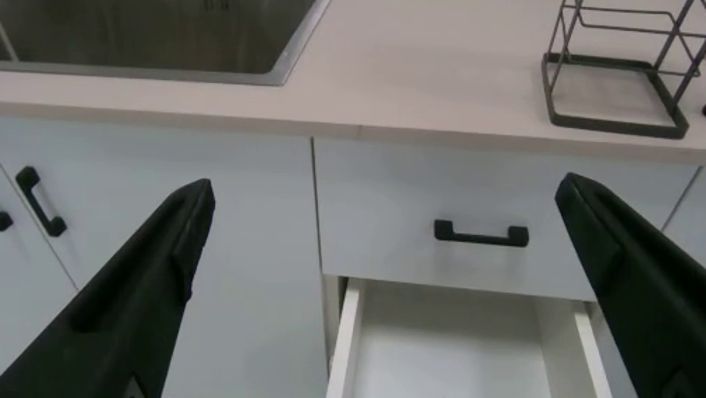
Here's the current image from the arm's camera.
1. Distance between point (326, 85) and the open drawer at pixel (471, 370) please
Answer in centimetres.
45.4 centimetres
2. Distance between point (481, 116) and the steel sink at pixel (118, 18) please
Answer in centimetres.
72.4 centimetres
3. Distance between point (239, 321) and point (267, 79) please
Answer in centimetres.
35.3 centimetres
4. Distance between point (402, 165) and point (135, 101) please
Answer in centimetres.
26.9 centimetres
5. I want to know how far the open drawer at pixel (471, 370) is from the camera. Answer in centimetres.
65.9 centimetres
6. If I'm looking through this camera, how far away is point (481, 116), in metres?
0.436 metres
